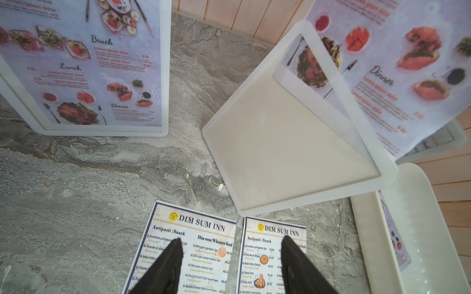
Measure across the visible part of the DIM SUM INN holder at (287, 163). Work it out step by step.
Real span ≈ 21.0 cm
Edge pixels: (222, 177), (354, 98)
Apparent span = √((354 - 222)² + (177 - 98)²) = 154 px
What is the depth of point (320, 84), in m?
0.164
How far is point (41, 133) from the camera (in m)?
0.221
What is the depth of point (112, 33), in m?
0.154
